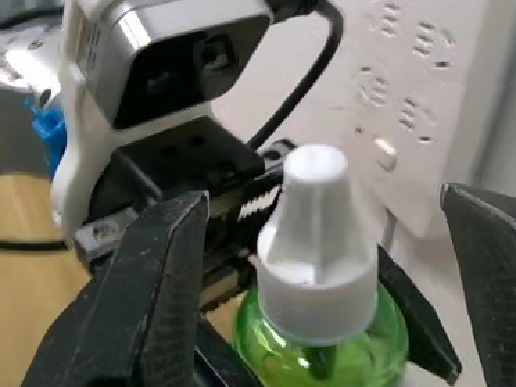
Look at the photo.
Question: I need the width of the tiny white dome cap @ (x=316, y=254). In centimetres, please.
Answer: 2.6 centimetres.

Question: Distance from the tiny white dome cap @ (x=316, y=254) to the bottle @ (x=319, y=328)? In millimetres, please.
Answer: 18 millimetres.

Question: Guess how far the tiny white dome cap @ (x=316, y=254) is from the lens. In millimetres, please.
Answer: 117 millimetres.

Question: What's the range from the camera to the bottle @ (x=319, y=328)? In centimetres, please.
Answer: 12.1 centimetres.

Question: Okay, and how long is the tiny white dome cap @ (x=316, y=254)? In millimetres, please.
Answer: 45 millimetres.

